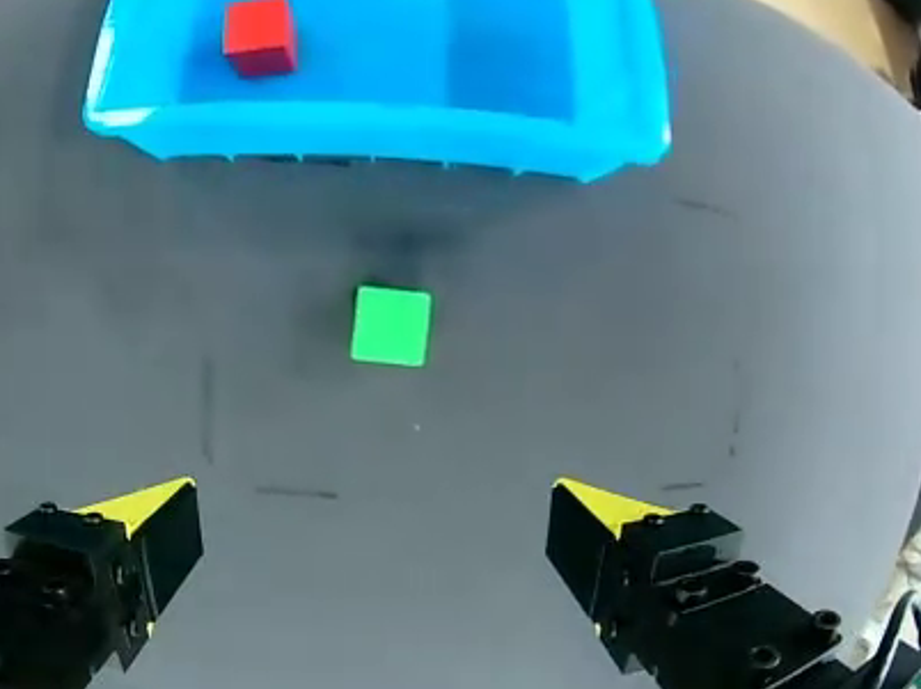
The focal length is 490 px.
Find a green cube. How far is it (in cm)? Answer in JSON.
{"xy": [390, 326], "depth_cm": 19.7}
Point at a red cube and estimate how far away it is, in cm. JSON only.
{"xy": [260, 30], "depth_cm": 18.4}
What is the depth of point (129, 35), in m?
0.15
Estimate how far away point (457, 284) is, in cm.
22.5
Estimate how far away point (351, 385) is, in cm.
22.6
